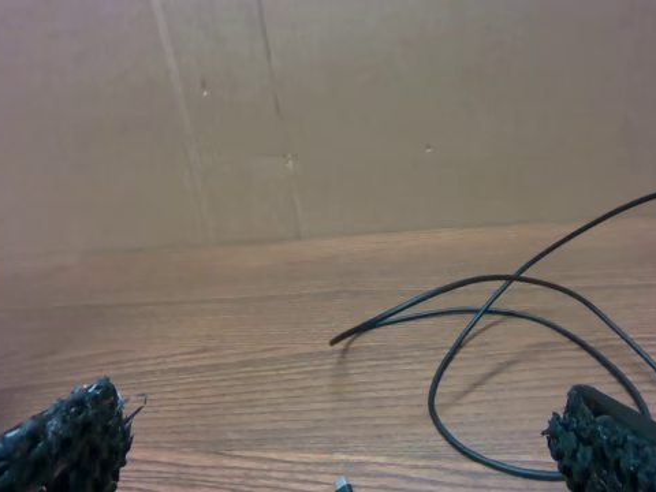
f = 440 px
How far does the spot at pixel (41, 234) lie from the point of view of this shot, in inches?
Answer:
29.6
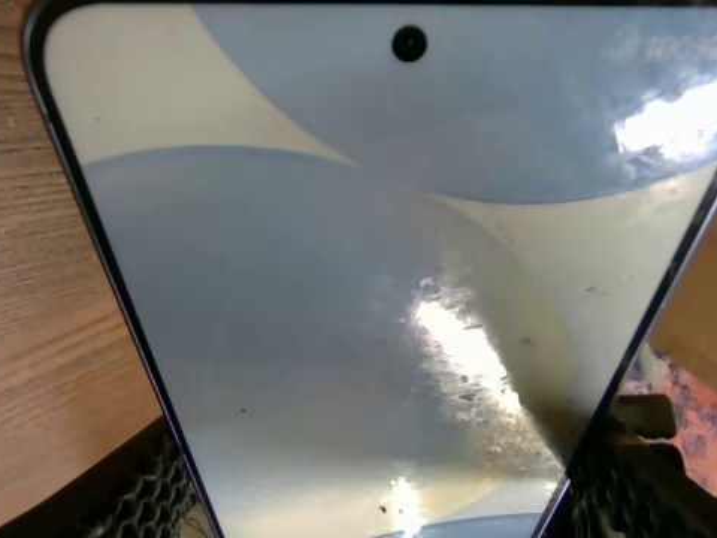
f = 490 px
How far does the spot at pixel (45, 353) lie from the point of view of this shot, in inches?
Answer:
8.9
